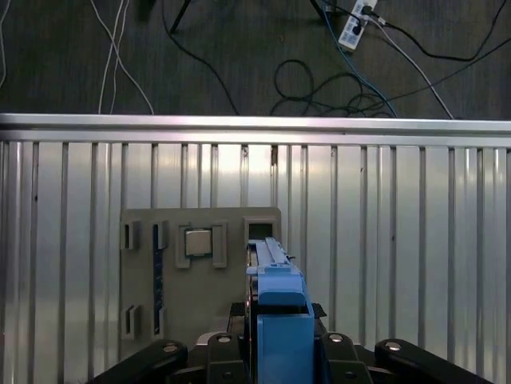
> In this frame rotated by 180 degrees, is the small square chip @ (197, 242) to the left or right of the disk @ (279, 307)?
right
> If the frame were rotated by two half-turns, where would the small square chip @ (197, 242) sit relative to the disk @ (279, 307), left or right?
left
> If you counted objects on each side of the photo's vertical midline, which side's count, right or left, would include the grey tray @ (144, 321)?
left
